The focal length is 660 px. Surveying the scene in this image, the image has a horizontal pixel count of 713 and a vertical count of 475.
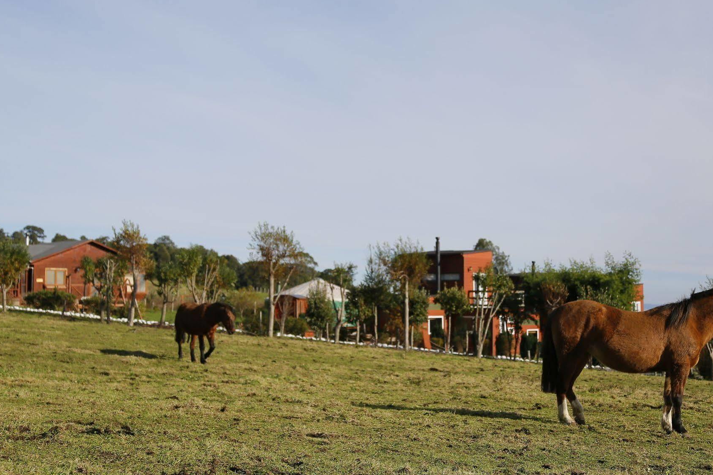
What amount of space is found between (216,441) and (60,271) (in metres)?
56.1

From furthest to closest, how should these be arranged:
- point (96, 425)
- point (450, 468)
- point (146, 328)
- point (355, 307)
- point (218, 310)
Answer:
point (355, 307) → point (146, 328) → point (218, 310) → point (96, 425) → point (450, 468)

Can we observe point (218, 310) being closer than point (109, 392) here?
No

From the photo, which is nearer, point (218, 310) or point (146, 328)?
point (218, 310)

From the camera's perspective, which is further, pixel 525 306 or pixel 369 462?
pixel 525 306

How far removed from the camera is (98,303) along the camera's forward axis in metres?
45.1

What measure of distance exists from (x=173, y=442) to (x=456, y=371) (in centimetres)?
1515

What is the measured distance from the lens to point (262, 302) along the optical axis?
2307 inches

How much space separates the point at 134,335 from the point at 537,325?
27373 mm

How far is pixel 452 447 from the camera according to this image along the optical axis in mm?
8865

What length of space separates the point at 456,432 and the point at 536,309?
3183 centimetres

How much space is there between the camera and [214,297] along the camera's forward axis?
137 feet

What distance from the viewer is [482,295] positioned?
3664 cm

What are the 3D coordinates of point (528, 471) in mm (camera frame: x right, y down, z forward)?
(1924, 2616, 7394)

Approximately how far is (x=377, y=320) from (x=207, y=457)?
3529 cm

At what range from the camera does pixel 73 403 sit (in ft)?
38.9

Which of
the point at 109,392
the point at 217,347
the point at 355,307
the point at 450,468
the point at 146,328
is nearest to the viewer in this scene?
the point at 450,468

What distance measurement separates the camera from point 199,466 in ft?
23.5

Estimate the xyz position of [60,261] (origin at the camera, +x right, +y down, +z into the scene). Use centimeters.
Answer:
(-2629, 213, 5907)

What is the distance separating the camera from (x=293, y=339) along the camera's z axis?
33.9 m

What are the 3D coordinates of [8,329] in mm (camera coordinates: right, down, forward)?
(-13599, 3587, 26017)

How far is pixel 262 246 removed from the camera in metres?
36.0

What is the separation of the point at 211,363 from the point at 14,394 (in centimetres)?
773
